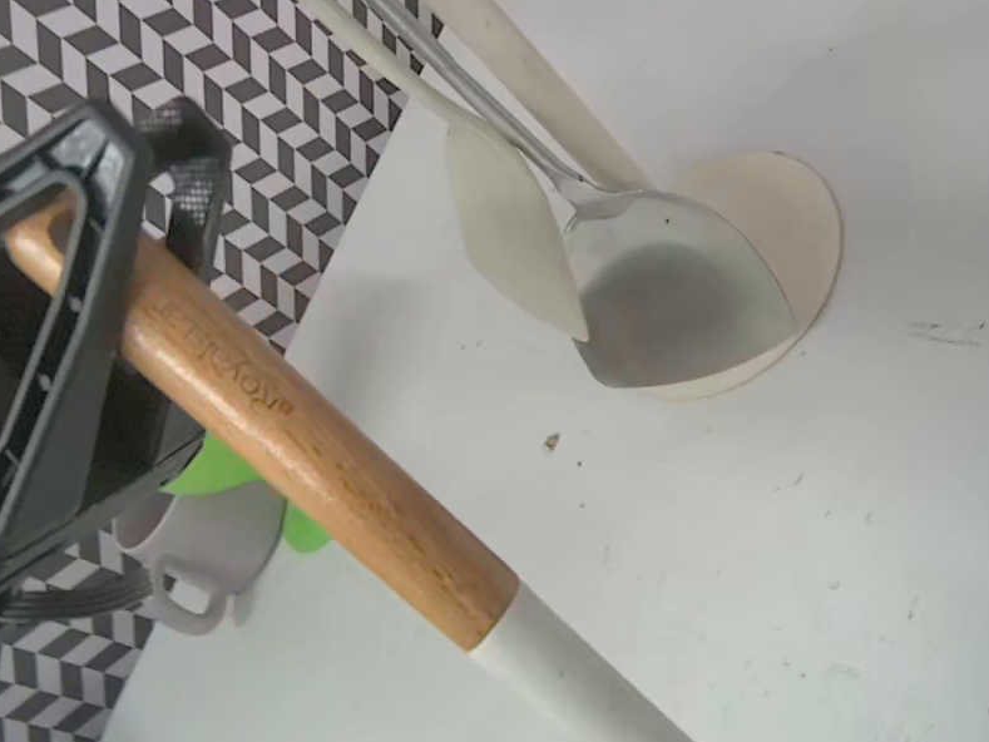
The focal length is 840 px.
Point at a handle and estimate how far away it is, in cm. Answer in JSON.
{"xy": [191, 344], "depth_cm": 15.8}
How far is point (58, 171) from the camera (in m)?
0.159
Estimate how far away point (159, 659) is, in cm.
63.2
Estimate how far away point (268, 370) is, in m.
0.159
